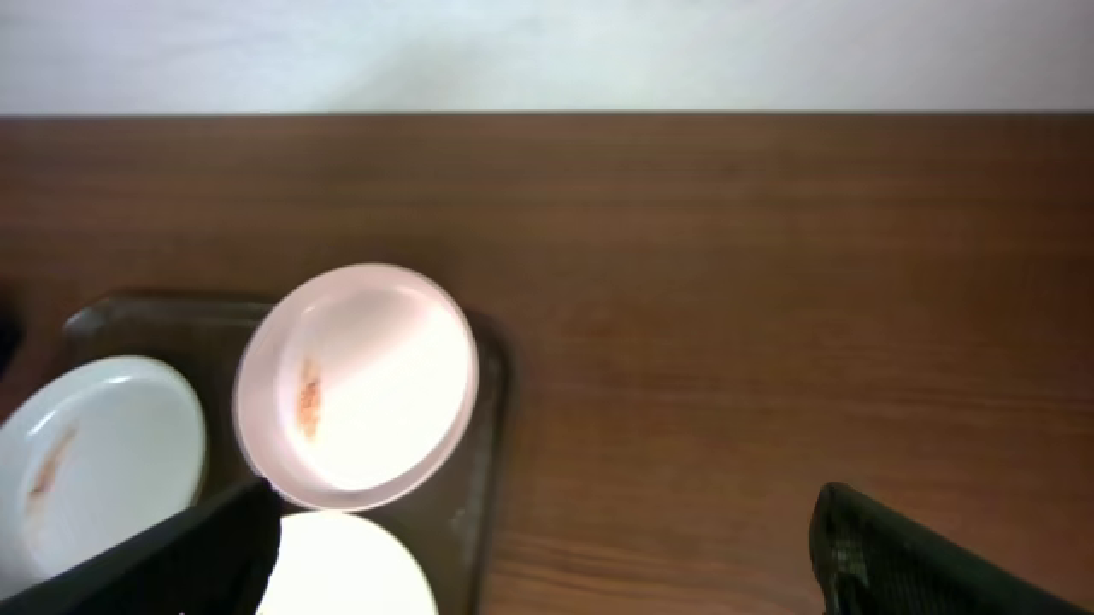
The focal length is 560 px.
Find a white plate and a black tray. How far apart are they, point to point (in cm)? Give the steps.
White plate: at (363, 342), depth ≈ 45.1 cm
Black tray: at (183, 330), depth ≈ 48.9 cm
Offset in the image plane ≈ 17.3 cm
Depth offset = 48.9 − 45.1 = 3.8 cm
Total distance = √(offset in the image plane² + depth offset²) = √(17.3² + 3.8²) = 17.7 cm
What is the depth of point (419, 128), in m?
0.565
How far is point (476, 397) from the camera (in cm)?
43.0
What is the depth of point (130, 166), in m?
0.588
